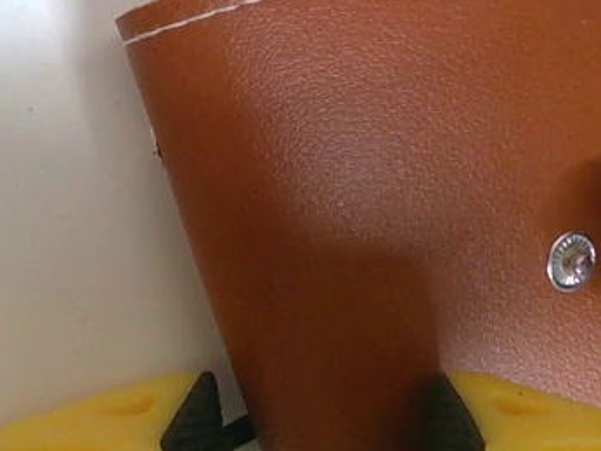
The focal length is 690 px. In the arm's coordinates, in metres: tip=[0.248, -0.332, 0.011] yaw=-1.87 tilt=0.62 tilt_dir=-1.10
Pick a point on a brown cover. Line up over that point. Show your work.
Brown cover: at (395, 106)
Where the gripper would land: (324, 399)
Error right in the image ≈ 0.004 m
Error up in the image ≈ 0.040 m
Image right, in the arm's axes = (cos(yaw), sin(yaw)) = (cos(-1.87), sin(-1.87)) = (-0.295, -0.956)
Image up, in the arm's axes = (-sin(yaw), cos(yaw)) = (0.956, -0.295)
Move = error right * image right + error up * image up = 0.004 * (-0.295, -0.956) + 0.040 * (0.956, -0.295) = (0.037, -0.016) m
Goal = tip + move = (0.248, -0.332) + (0.037, -0.016) = (0.285, -0.348) m
Length of the move = sqrt(0.037^2 + (-0.016)^2) = 0.040 m
Already lined up (within 0.02 m)? 0.040 >= 0.02, so no
